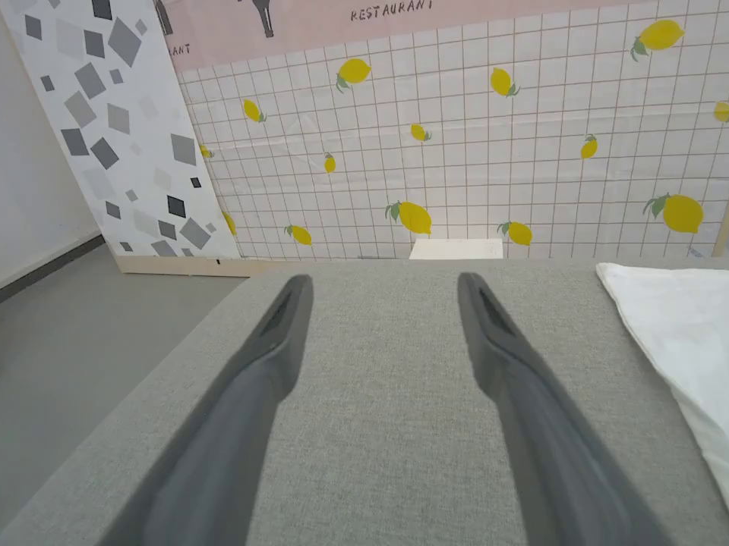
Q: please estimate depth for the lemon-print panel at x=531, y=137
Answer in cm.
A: 79.4 cm.
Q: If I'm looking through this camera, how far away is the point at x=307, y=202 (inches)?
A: 40.7 in.
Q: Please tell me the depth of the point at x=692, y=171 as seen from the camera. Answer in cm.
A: 73.9 cm.
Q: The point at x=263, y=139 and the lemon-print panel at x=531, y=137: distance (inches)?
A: 25.9 in.
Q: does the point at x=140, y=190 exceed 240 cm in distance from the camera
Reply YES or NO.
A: NO.
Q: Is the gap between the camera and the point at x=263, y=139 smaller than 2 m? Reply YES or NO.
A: YES.
